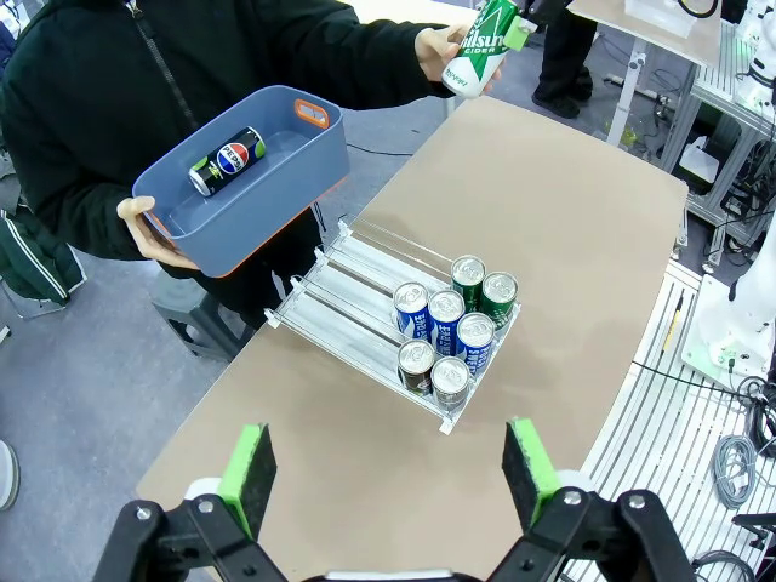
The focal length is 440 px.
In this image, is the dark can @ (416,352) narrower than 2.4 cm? No
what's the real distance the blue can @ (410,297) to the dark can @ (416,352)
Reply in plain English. Estimated: 7.9 cm.
